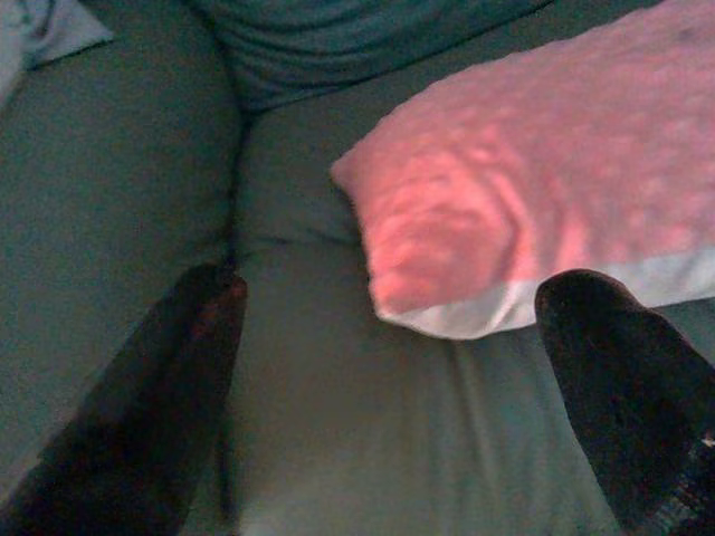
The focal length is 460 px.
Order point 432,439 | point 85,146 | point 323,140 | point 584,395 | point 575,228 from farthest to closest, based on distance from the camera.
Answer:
1. point 323,140
2. point 85,146
3. point 432,439
4. point 575,228
5. point 584,395

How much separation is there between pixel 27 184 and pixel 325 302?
0.677 ft

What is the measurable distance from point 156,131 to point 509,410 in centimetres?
33.4

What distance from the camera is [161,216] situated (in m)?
0.314

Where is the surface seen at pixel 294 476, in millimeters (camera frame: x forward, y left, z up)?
(249, 38, -115)

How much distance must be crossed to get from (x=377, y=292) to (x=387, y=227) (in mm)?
40

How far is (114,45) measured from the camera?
16.73 inches

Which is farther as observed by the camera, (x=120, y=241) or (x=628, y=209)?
(x=120, y=241)

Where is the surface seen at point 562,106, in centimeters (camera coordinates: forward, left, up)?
(23.5, -10.4, 8.5)

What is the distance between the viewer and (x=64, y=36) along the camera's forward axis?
1.343 ft

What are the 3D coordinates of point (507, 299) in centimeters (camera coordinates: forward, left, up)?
(20.3, -6.5, -1.4)

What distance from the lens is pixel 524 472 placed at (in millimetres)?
237

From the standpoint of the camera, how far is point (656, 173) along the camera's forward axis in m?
0.202

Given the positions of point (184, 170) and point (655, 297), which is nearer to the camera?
point (655, 297)

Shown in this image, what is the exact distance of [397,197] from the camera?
0.772 feet

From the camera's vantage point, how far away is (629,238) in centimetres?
19.6

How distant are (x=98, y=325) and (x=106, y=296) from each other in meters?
0.019

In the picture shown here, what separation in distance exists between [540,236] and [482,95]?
0.350ft

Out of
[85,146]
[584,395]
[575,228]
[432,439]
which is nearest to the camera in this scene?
[584,395]

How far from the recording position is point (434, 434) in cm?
24.3

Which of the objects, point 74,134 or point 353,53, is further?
point 353,53

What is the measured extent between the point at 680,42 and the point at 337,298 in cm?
24.5

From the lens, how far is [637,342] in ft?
0.230
